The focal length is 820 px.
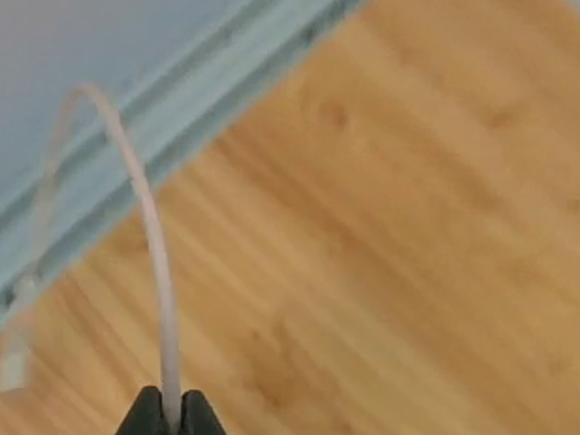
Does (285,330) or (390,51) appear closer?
(285,330)

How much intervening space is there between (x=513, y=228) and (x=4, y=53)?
0.868 feet

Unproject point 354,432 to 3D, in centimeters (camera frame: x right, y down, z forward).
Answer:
(3.0, 10.1, 38.1)

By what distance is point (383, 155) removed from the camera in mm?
434

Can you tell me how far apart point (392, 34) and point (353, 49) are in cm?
2.5

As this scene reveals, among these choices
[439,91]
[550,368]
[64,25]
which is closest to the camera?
[64,25]

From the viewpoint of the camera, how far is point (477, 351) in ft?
1.34

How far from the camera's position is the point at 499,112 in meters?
0.46

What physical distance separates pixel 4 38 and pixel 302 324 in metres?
0.19

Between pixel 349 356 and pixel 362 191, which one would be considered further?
pixel 362 191

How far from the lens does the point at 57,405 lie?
0.35 m

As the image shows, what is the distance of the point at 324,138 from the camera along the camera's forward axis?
1.412ft

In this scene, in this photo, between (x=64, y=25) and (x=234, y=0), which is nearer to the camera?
(x=64, y=25)

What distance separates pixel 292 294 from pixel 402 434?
0.274ft

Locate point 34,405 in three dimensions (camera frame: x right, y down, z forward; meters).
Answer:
(-0.116, 0.085, 0.351)

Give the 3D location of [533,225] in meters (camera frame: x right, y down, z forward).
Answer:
(0.123, 0.005, 0.440)

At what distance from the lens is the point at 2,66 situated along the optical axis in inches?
12.85

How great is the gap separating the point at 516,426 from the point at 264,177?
0.17 metres

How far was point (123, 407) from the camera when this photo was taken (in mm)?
361

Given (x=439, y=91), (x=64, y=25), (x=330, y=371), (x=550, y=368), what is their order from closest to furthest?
(x=64, y=25) < (x=330, y=371) < (x=550, y=368) < (x=439, y=91)

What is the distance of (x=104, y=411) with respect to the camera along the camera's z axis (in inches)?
14.08

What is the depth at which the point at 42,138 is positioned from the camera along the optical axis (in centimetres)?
40.4

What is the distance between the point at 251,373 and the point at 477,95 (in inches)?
7.76
